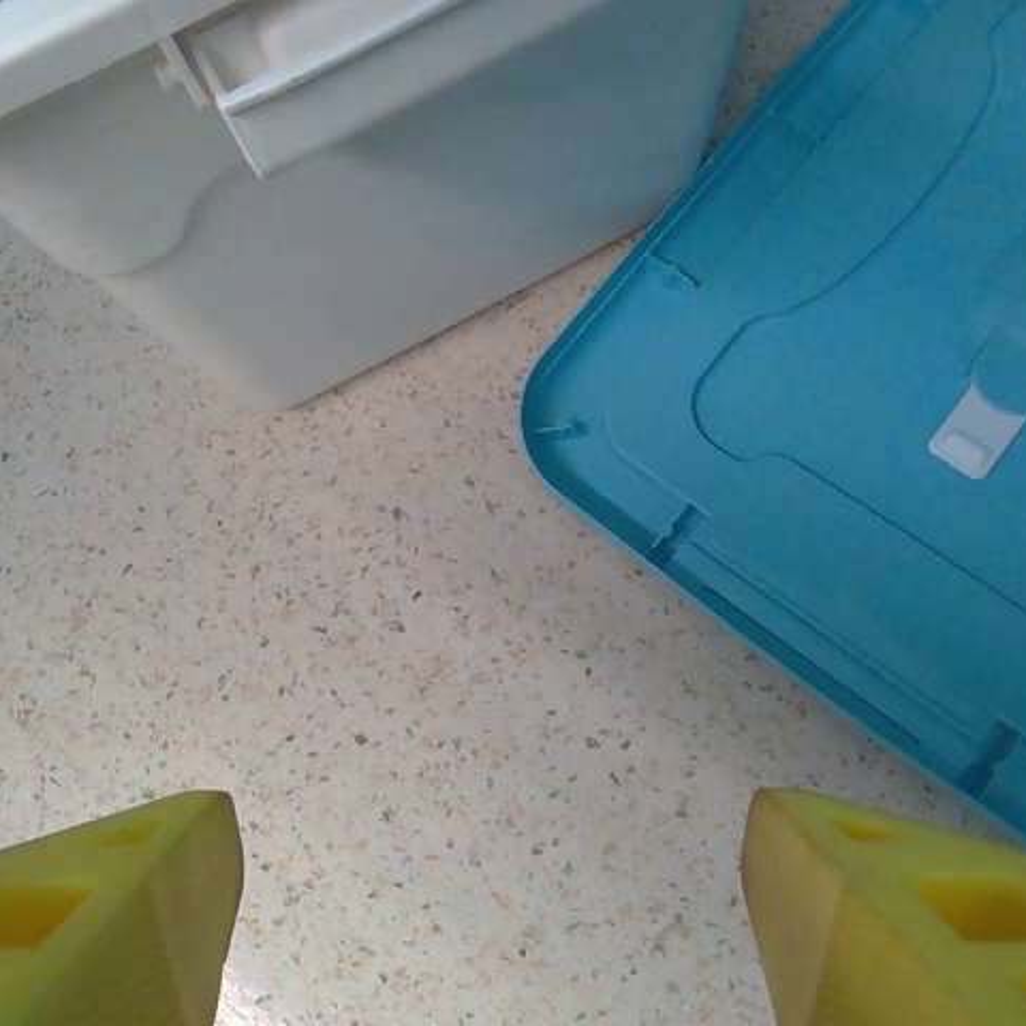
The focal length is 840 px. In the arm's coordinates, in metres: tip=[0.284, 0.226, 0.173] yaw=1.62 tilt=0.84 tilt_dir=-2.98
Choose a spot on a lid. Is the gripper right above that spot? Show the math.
Lid: at (903, 385)
Going straight down, the gripper lands at: (558, 840)
Error right in the image ≈ 0.117 m
Error up in the image ≈ 0.134 m
Image right, in the arm's axes = (cos(yaw), sin(yaw)) = (cos(1.62), sin(1.62)) = (-0.049, 0.999)
Image up, in the arm's axes = (-sin(yaw), cos(yaw)) = (-0.999, -0.049)
Move = error right * image right + error up * image up = 0.117 * (-0.049, 0.999) + 0.134 * (-0.999, -0.049) = (-0.140, 0.110) m
Goal = tip + move = (0.284, 0.226) + (-0.140, 0.110) = (0.144, 0.336) m
Distance to move = sqrt((-0.140)^2 + 0.110^2) = 0.178 m
Lined up (within 0.02 m)? 0.178 >= 0.02, so no
